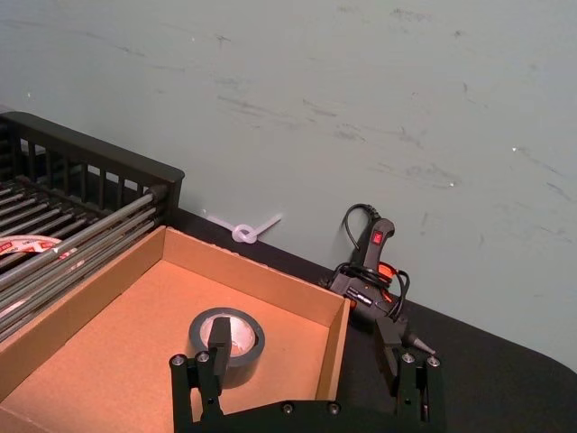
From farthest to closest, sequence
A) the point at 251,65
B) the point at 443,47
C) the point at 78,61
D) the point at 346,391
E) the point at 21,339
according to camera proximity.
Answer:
the point at 78,61
the point at 251,65
the point at 443,47
the point at 346,391
the point at 21,339

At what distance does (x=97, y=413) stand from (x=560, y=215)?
417 millimetres

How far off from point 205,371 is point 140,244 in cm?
20.4

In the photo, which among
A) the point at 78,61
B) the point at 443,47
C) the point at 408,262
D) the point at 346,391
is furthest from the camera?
the point at 78,61

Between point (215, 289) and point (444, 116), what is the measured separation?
0.277 m

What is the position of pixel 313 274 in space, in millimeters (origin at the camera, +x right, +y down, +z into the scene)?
(26, 62, 417)

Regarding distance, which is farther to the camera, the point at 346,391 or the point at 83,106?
the point at 83,106

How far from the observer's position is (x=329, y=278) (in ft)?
1.376

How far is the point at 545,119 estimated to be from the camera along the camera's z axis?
12.24 inches

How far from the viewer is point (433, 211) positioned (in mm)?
371

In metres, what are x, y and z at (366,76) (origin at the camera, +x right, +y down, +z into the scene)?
(0.073, -0.141, 0.342)

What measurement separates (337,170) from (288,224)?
0.090 meters

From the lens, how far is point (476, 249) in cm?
37.3

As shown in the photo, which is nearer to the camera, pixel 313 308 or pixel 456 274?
pixel 313 308

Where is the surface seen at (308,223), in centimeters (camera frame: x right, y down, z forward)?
(2.1, 0.2, 42.0)

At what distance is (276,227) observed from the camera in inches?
17.17

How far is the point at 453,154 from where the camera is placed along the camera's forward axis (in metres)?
0.344

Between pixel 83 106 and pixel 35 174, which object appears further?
pixel 83 106

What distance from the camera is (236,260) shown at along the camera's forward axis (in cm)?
34.7

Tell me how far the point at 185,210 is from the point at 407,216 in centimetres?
27.9

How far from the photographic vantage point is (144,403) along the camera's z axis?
0.237 meters

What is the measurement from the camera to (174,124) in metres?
0.427

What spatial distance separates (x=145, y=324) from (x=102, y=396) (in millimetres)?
68
